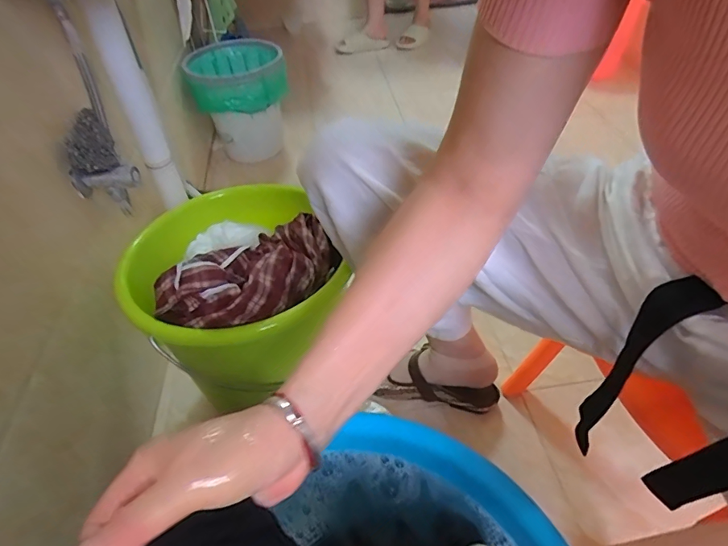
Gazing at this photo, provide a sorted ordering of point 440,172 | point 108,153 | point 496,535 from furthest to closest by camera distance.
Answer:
point 108,153
point 496,535
point 440,172

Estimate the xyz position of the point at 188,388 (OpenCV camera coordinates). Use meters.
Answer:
(-0.300, 0.197, 0.774)

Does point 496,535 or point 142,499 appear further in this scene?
point 496,535

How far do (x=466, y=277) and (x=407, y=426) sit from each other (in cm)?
28.3

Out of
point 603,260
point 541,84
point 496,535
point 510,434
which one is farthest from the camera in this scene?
point 510,434

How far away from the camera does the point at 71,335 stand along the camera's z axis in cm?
56.9

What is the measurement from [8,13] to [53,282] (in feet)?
1.011

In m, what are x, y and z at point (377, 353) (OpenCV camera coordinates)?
(0.009, 0.053, 0.298)

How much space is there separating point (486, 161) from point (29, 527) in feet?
1.816

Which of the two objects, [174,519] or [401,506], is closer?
[174,519]

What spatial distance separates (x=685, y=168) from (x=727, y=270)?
0.087m

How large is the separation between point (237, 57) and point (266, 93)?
18.1 cm

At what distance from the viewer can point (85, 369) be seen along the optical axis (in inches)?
22.91

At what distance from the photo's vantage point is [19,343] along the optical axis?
0.484 meters

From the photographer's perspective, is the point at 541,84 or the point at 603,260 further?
the point at 603,260

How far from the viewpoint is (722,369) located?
1.160ft

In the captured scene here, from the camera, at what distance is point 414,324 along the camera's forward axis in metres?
0.313

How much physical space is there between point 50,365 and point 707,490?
0.652m

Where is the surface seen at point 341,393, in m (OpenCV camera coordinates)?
(-0.014, 0.075, 0.282)

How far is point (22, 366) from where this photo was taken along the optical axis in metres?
0.477

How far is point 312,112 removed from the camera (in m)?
1.691

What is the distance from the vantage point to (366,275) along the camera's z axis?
0.318 meters

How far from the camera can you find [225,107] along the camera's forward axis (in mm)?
1162
